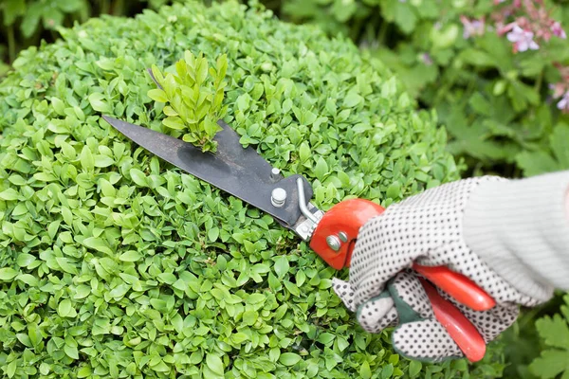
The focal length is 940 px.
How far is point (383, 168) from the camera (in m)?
0.77
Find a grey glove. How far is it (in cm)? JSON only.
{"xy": [427, 247], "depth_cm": 61.2}
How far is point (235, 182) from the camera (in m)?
0.71
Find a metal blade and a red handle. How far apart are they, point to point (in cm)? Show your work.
Metal blade: pixel (224, 169), depth ≈ 71.7 cm
Red handle: pixel (348, 231), depth ≈ 67.8 cm
Gap across the image ≈ 10.3 cm
Depth gap = 71.7 − 67.8 = 3.9 cm
Total distance = √(gap across the image² + depth gap²) = √(10.3² + 3.9²) = 11.0 cm
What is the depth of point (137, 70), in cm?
77.7
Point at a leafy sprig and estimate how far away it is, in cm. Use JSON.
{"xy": [192, 99], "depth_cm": 68.5}
